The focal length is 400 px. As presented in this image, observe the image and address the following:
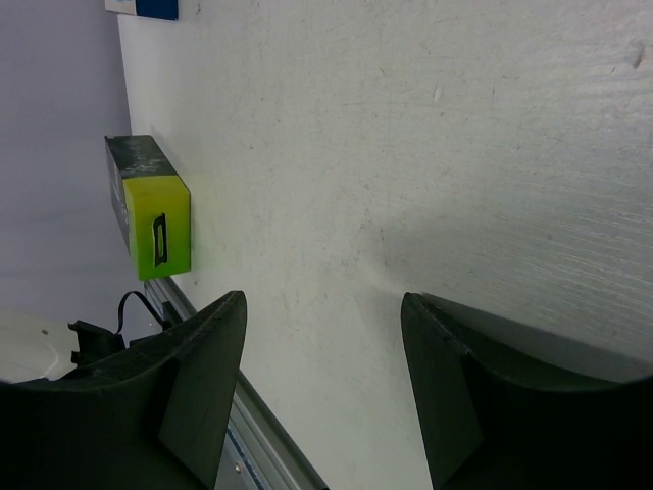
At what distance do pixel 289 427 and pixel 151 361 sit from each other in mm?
217

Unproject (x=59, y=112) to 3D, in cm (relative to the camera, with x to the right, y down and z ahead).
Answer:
(-41.9, -20.7, 62.9)

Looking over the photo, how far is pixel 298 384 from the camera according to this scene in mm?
250

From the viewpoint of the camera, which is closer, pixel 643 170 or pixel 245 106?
pixel 643 170

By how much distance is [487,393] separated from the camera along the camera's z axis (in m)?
0.069

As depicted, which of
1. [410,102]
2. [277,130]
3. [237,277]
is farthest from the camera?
[237,277]

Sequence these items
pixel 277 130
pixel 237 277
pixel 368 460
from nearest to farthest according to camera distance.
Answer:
pixel 368 460 → pixel 277 130 → pixel 237 277

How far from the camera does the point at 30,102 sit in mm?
606

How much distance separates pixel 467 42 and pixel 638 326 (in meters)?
0.086

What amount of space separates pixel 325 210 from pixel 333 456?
14.0 cm

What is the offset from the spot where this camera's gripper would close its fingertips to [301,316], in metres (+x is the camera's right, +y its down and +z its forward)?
(-0.010, 0.024, 0.084)

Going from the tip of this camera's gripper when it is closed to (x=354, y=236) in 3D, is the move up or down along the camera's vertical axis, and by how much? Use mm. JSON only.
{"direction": "up", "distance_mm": 22}

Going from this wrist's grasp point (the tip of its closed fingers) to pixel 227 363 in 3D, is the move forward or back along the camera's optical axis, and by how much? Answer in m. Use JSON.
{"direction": "back", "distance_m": 0.026}

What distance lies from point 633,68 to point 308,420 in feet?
0.756

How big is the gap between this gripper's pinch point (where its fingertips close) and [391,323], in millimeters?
36

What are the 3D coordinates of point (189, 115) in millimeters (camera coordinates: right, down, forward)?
(-123, -116, 363)

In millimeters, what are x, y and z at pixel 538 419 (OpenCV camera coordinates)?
(28, 23, 52)

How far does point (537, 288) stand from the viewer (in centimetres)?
10.9

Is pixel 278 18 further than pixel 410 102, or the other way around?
pixel 278 18

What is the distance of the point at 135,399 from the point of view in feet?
0.220

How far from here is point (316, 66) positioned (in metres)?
0.182

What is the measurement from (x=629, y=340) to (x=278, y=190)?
7.12 inches

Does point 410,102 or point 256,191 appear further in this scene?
point 256,191

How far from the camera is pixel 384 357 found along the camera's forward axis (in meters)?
0.172

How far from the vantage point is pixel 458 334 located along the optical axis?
0.097 meters

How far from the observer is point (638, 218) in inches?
3.41
